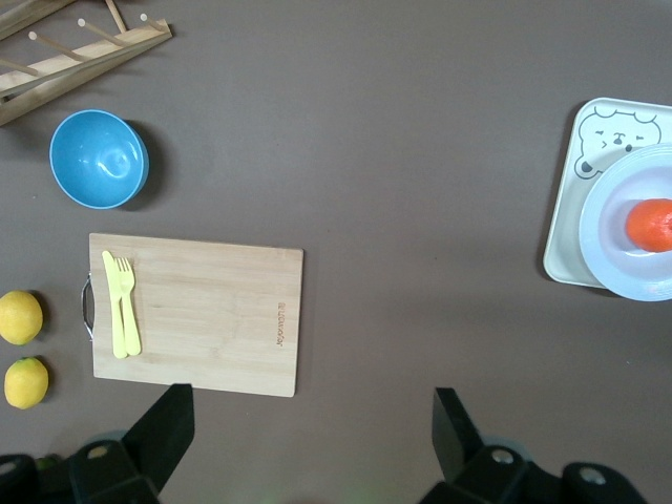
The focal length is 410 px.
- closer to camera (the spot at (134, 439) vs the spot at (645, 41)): spot at (134, 439)
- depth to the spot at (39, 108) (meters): 0.604
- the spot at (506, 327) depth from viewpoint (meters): 0.627
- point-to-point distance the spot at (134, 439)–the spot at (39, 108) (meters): 0.684
